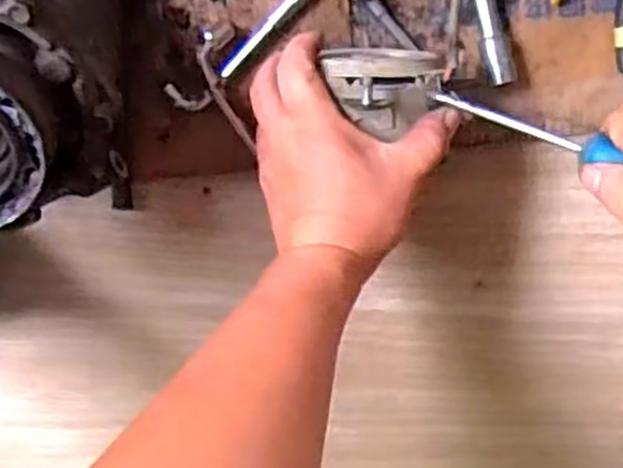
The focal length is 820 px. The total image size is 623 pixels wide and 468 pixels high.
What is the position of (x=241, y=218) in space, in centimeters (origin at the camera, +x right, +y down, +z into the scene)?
(-5.0, -1.1, 59.4)

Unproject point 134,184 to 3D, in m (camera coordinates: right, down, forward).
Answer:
(-0.122, -0.035, 0.579)

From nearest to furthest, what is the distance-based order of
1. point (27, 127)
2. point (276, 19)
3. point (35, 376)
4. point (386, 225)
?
point (27, 127)
point (386, 225)
point (276, 19)
point (35, 376)

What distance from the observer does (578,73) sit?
1.823 feet

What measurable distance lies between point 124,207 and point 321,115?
0.628ft

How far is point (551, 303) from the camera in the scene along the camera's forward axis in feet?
1.963

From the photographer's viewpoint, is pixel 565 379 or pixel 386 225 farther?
pixel 565 379

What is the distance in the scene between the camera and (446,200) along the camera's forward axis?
580mm

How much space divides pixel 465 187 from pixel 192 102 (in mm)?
200

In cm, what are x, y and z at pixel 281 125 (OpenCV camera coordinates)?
(-1.7, -6.2, 46.4)

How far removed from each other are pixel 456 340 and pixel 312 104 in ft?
0.768

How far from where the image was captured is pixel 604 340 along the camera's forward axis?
605 millimetres

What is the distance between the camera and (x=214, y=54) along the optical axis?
54.5 cm

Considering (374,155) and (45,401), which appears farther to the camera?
(45,401)

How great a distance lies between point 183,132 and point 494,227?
0.231 metres

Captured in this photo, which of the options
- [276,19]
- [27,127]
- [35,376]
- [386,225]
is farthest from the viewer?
[35,376]

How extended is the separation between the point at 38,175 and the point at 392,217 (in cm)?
18.1

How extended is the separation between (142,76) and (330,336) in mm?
256

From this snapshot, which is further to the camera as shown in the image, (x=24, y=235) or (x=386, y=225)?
(x=24, y=235)

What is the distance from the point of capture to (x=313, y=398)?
1.197 feet

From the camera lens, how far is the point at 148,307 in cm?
60.2

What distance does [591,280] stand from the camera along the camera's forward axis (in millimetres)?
595

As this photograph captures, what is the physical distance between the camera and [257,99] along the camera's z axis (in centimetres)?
48.6
